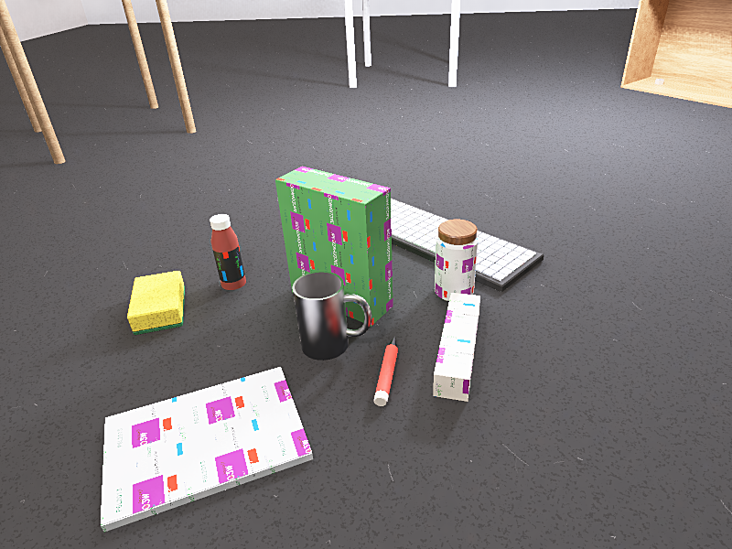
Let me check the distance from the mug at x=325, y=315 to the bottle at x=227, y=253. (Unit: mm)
They're about 250 millimeters apart.
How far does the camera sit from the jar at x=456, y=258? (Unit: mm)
Around 772 millimeters.
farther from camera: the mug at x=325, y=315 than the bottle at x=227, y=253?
No.
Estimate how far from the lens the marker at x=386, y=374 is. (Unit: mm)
672 millimeters or so.
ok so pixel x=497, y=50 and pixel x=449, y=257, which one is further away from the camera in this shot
Pixel x=497, y=50, by depth.
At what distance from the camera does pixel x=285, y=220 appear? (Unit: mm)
About 786 millimeters.
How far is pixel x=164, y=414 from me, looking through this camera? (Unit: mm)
I'd say 639 millimeters.
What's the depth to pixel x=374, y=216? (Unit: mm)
That's 699 millimeters.
